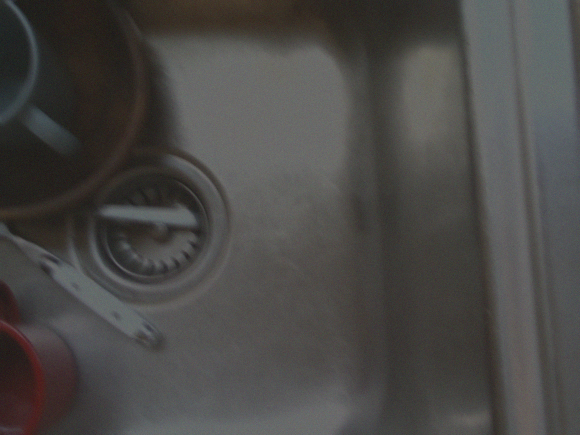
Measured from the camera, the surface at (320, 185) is 16.0 in away.
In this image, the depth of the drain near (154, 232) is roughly 16.0 in.
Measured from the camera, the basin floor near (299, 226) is 15.9 in away.
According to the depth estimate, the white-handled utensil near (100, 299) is 15.4 in from the camera.
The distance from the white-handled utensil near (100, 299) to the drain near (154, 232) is 2.4 in.
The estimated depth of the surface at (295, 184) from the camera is 16.0 in.
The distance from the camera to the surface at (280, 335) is 15.8 in.
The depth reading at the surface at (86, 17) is 15.6 in.
